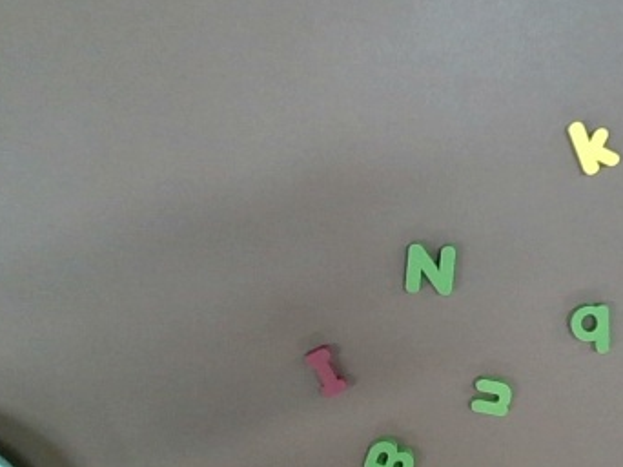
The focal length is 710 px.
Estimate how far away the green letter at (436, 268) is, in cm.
44.4
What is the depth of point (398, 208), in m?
0.441
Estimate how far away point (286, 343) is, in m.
0.459
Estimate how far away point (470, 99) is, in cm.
42.7
